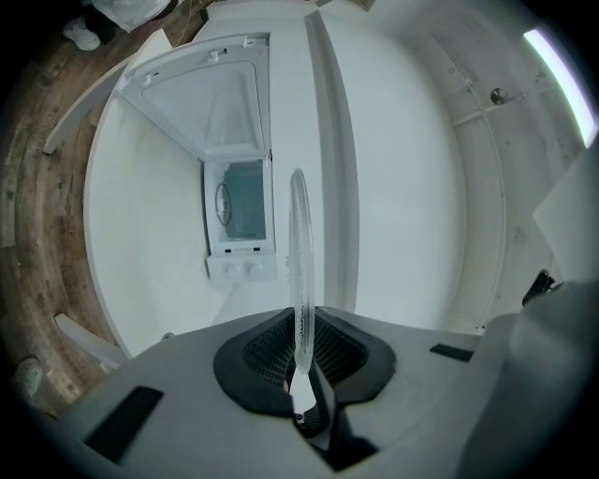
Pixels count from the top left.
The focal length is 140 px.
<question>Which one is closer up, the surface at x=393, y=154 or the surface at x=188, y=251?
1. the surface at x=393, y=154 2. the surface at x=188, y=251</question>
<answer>2</answer>
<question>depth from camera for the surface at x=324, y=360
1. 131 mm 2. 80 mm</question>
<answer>2</answer>
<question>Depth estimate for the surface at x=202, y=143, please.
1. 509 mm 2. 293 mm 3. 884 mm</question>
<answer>2</answer>
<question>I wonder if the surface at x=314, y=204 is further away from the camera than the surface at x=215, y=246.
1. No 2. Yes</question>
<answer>2</answer>
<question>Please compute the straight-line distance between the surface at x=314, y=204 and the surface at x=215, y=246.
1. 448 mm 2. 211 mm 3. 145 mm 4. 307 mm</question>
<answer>1</answer>
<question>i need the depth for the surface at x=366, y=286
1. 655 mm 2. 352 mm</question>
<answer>1</answer>
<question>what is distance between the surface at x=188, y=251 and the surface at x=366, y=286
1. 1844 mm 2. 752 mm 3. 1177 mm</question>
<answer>2</answer>
